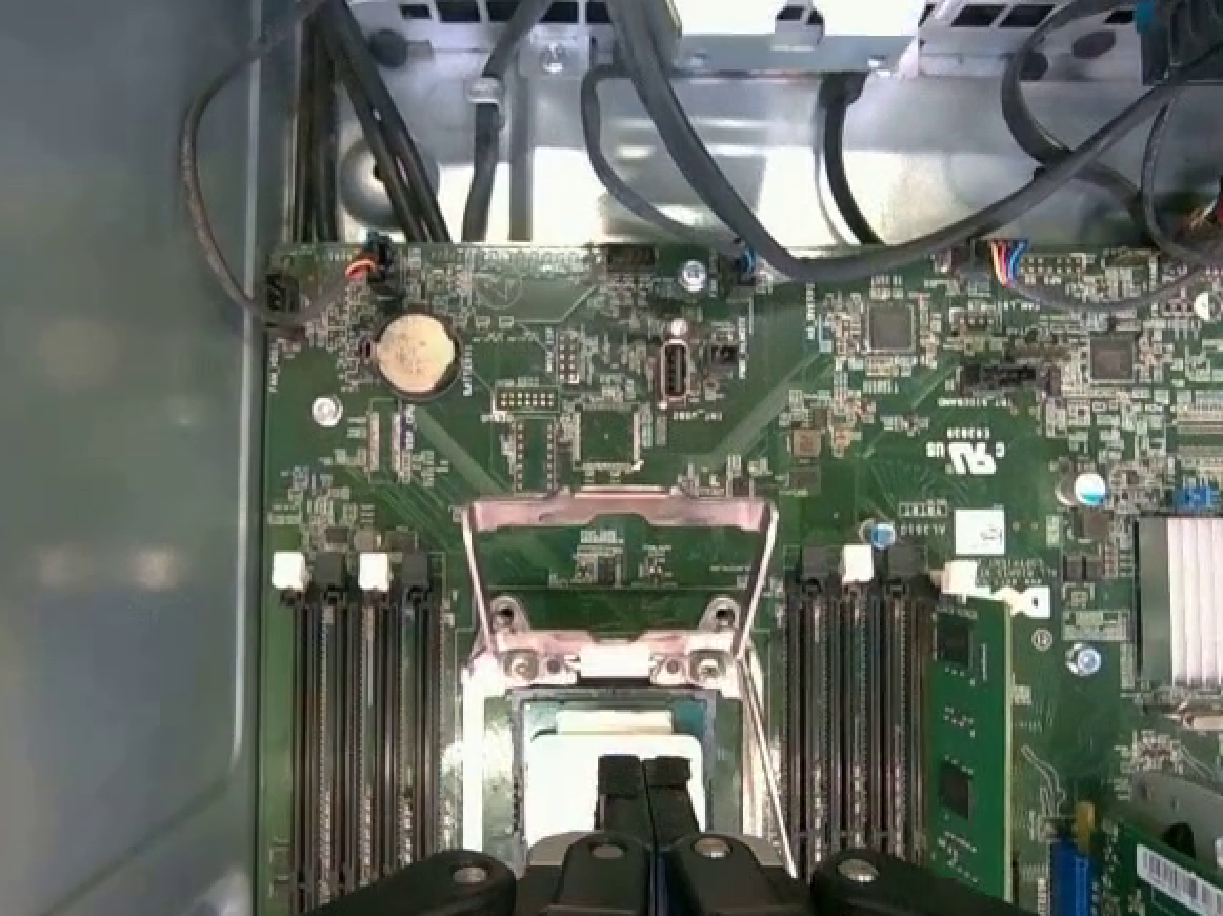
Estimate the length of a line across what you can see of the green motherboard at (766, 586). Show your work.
Actual span ≈ 21.8 cm
Endpoints: (270, 586), (1139, 586)
Apparent span = 1139 - 270 = 869 px
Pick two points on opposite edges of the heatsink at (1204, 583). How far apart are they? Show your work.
Actual span ≈ 4.1 cm
Endpoints: (1204, 519), (1204, 687)
Apparent span = 687 - 519 = 168 px
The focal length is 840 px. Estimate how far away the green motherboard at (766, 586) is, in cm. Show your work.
Depth = focal length × actual span / apparent span = 840 × 21.8 / 869 = 21.1 cm
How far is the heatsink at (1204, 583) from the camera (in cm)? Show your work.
Depth = focal length × actual span / apparent span = 840 × 4.1 / 168 = 20.5 cm
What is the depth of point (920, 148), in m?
0.233
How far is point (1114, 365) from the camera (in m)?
0.216
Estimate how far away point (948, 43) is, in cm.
23.2
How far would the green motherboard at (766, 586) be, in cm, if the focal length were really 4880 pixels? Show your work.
Depth = focal length × actual span / apparent span = 4880 × 21.8 / 869 = 122.4 cm
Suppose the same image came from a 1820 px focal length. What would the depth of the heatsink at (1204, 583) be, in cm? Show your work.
Depth = focal length × actual span / apparent span = 1820 × 4.1 / 168 = 44.4 cm
